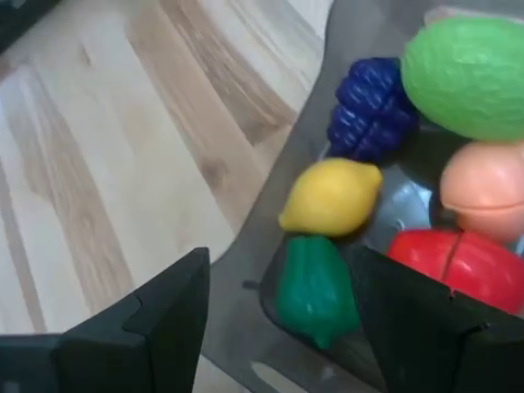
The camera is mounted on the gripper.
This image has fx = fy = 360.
Does the red tomato near [459, 268] fall inside the left half of the frame? no
Splitting the image with a vertical line between the dark-green pepper near [311, 289] and the red tomato near [459, 268], is the red tomato near [459, 268] in the right or left part? right
If the gripper moved sideways into the light-green fruit near [487, 74], which side of the gripper, left or right, would lead into the contact, as the camera sees it? right
Trimming the picture strip by strip from its bottom, does the yellow lemon survive longer than the dark-green pepper near [311, 289]? yes
Sorting the yellow lemon and the light-green fruit near [487, 74] by pixel row counted from the top, smallest first, which ends up first in the list: the yellow lemon or the light-green fruit near [487, 74]? the light-green fruit
